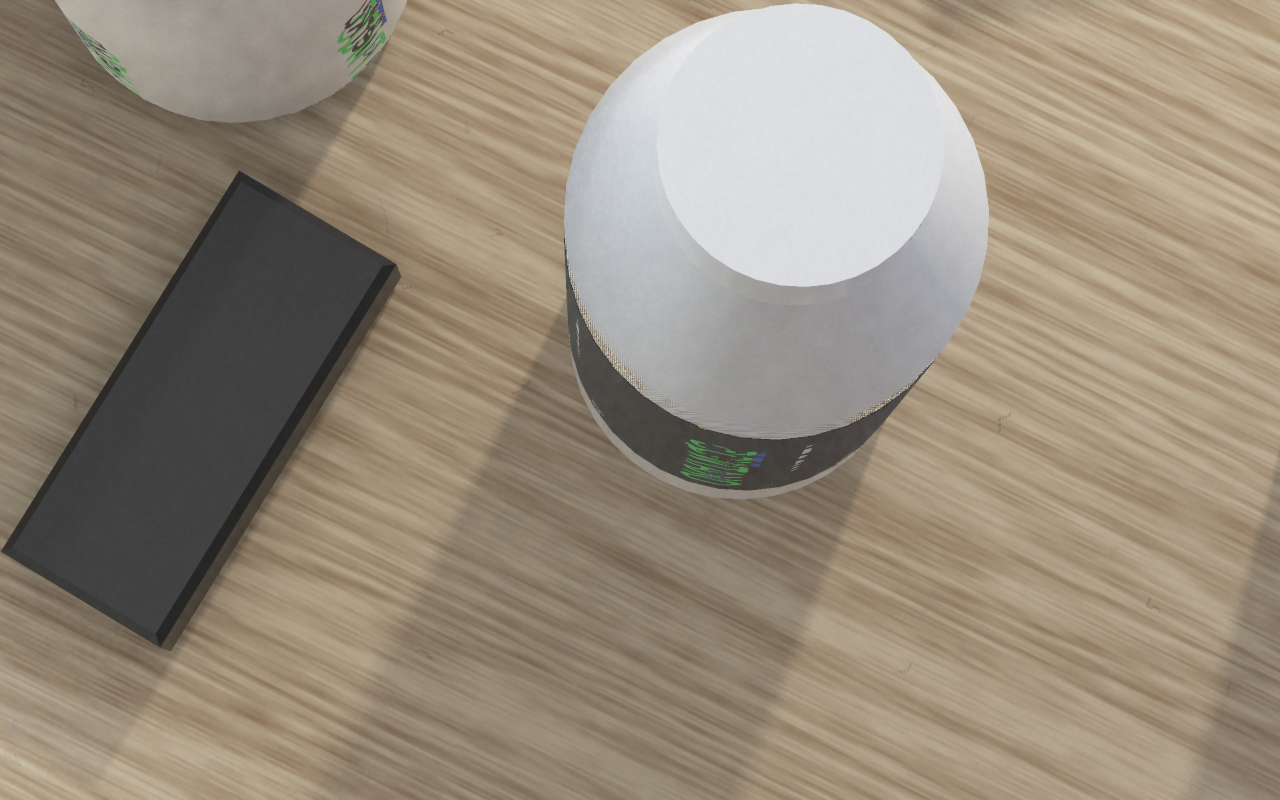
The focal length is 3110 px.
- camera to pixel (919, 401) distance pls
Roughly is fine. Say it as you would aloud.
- Four hundred fifty-seven millimetres.
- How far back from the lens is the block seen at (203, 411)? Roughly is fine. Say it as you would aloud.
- Four hundred forty-one millimetres.
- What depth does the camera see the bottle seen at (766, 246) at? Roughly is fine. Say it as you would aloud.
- Three hundred twenty-two millimetres.
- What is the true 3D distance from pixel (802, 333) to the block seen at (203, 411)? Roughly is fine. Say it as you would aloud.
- One hundred twenty-six millimetres.
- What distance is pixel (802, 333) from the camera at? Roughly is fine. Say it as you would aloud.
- Three hundred forty-four millimetres.
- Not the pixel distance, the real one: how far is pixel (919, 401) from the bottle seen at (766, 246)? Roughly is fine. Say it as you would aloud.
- One hundred thirty-nine millimetres.
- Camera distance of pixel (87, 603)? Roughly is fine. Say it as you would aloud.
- Four hundred thirty-nine millimetres.
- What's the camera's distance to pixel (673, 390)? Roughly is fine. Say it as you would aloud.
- Three hundred sixty millimetres.
